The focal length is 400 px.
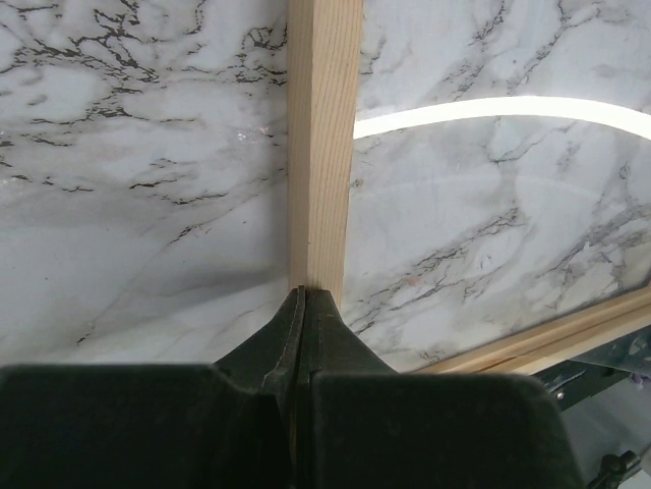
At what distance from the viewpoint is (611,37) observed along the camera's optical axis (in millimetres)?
178

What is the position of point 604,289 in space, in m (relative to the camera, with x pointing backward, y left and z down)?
(-0.309, -0.217, 0.032)

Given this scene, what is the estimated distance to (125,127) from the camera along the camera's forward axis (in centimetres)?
11.3

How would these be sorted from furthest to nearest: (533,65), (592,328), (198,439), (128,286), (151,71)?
(592,328) → (533,65) → (128,286) → (151,71) → (198,439)

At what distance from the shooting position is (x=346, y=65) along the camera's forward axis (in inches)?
4.55

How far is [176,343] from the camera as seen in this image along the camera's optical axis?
0.158 meters

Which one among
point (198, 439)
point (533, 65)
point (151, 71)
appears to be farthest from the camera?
point (533, 65)

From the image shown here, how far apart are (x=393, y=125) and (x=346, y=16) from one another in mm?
48

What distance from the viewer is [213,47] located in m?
0.113

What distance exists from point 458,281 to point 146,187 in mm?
164

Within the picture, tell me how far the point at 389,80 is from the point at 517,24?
6.0 cm

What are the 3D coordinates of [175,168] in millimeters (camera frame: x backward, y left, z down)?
(-125, 48, -25)

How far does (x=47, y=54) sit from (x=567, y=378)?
42.7 cm

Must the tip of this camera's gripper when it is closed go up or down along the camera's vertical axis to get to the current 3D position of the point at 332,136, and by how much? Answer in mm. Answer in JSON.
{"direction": "up", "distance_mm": 54}

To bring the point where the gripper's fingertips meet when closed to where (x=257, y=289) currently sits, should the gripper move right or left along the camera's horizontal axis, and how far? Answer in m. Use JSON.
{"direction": "left", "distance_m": 0.022}

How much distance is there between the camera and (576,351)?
11.46 inches

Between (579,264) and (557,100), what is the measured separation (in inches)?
5.26

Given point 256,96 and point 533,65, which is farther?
point 533,65

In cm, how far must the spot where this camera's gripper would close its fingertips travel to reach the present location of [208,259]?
4.1

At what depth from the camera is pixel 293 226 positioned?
147 mm

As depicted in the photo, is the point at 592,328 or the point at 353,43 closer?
the point at 353,43

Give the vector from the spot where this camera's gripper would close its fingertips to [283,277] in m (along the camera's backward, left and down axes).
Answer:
(-0.015, 0.012, -0.007)

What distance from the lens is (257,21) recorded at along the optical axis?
4.51 inches

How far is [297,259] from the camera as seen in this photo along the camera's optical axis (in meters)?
0.148

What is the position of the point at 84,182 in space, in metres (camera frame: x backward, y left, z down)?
(-0.116, 0.071, -0.019)

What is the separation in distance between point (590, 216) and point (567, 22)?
127 mm
